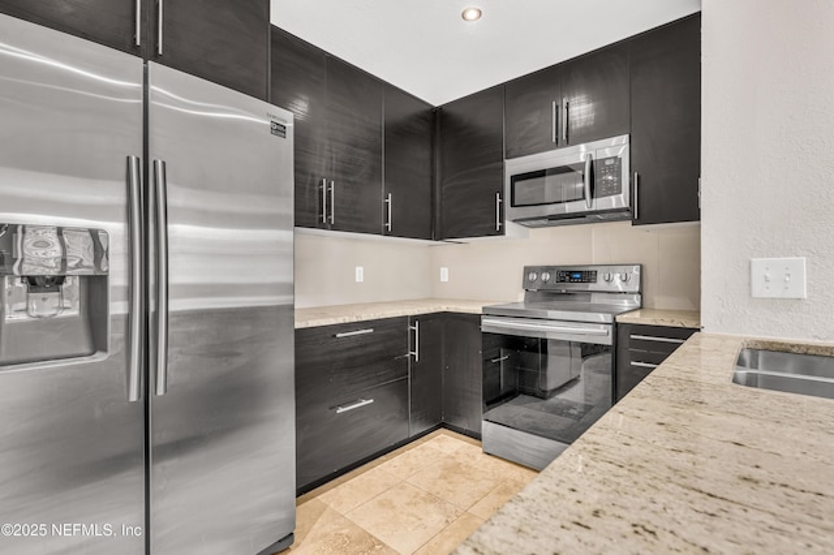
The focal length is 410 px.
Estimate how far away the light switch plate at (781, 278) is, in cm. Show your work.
Edges: (750, 278), (806, 278)
True size ≈ 17.3 cm
Size in the image = 806 - 750 = 56 px
Distance = focal length × true size / size in the image = 410 × 17.3 / 56 = 126.7 cm
